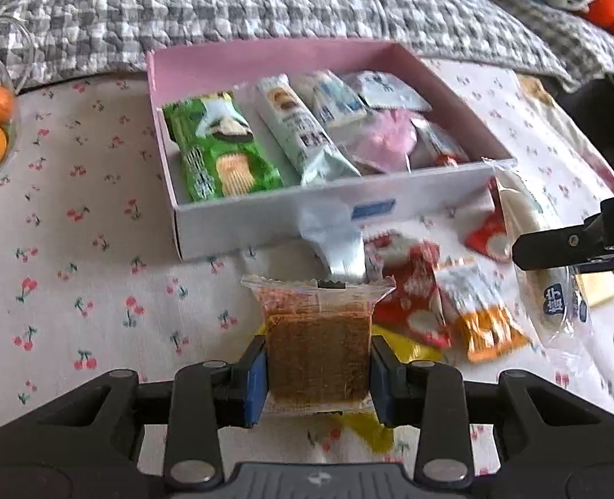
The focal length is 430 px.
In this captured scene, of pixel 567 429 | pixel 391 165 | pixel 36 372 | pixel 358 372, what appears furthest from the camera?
pixel 391 165

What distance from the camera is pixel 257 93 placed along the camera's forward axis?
0.322 meters

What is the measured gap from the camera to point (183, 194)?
0.842 feet

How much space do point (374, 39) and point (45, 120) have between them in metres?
0.331

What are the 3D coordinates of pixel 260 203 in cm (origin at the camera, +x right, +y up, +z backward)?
(-2.5, 2.5, -22.8)

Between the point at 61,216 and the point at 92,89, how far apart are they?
0.145m

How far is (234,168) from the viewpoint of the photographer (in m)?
0.244

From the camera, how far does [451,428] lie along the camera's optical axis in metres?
0.072

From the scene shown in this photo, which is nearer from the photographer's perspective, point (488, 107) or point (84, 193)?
point (84, 193)

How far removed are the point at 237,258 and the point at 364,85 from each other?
197 mm

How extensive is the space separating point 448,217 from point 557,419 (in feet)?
0.778

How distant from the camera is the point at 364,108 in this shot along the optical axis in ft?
1.047

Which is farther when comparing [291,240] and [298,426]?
[291,240]

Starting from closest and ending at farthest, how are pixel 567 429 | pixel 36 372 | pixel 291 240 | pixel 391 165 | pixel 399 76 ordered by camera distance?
pixel 567 429, pixel 36 372, pixel 291 240, pixel 391 165, pixel 399 76

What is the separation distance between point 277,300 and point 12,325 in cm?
18.0

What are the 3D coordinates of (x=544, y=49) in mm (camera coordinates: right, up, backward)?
(343, 289, -501)

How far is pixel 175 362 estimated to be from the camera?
0.209 meters

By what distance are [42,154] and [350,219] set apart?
246 mm

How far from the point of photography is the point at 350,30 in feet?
1.307

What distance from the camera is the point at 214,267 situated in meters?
0.248

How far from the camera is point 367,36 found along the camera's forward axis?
403 mm

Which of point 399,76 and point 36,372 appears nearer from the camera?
point 36,372

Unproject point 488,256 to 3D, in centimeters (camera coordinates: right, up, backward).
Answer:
(12.6, -0.5, -28.0)
